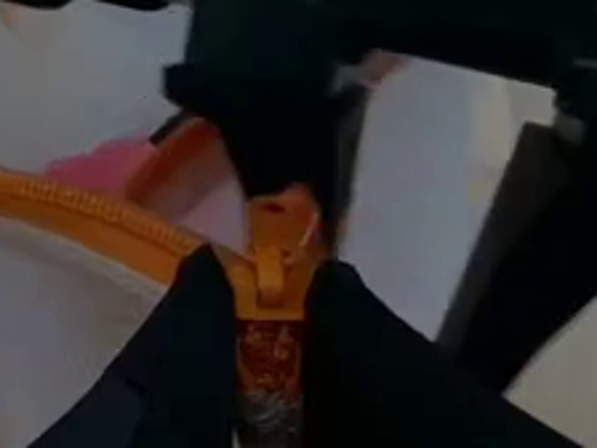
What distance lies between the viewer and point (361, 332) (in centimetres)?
8.6

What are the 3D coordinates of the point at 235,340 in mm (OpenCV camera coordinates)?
(-6, 11, 85)

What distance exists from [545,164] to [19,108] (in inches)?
10.19

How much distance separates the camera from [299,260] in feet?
0.350

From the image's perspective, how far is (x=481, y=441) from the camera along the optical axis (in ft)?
0.220

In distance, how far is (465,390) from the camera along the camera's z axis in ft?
0.246

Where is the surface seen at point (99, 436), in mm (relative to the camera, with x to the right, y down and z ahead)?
(-15, 16, 64)

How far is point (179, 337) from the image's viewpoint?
8.2 cm

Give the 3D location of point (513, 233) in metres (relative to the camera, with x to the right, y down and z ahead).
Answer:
(0.034, 0.001, 0.148)

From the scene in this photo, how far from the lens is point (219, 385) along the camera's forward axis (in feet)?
0.240

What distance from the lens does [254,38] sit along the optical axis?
0.133m

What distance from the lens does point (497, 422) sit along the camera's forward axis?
0.230ft

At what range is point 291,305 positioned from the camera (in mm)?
94
